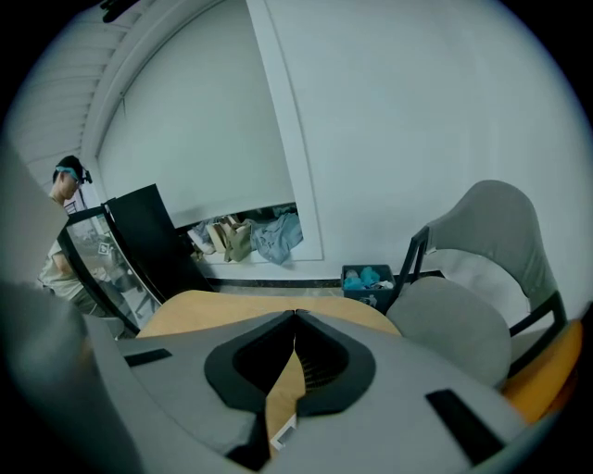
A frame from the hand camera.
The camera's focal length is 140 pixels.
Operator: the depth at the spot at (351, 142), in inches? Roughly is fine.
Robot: ~21 in.
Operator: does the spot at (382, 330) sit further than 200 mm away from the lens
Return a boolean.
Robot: True
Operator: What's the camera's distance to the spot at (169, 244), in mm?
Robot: ~759 mm.
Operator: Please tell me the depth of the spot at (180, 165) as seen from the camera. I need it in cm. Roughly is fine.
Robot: ~89 cm.
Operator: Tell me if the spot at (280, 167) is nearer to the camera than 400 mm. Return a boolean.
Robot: False
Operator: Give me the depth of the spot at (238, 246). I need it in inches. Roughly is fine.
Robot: ~33 in.
